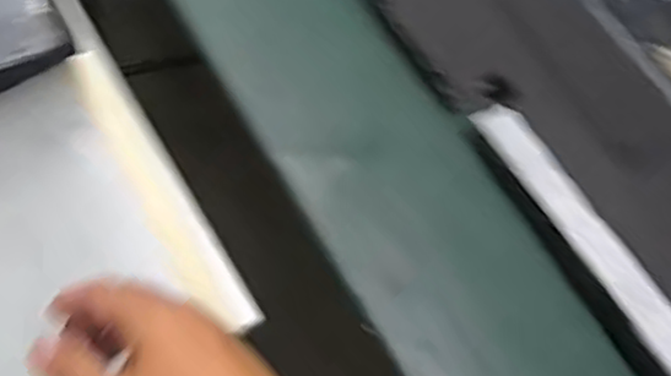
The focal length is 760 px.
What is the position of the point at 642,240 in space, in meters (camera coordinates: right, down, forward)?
(0.162, 0.026, 0.450)

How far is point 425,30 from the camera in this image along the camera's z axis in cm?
48.4

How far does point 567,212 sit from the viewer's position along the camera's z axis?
0.453 m

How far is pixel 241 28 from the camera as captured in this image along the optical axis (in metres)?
0.495

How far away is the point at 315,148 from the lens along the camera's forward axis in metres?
0.468

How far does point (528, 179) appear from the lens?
1.487 ft

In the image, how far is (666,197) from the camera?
454mm

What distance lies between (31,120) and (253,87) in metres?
0.198

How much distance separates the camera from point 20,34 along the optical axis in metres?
0.517

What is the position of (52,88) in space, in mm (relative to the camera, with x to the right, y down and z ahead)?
(-223, -77, 567)

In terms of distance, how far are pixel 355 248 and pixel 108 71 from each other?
262mm

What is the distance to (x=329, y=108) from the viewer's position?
18.85 inches

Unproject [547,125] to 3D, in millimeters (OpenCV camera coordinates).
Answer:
(120, -38, 464)

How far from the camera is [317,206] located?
457mm
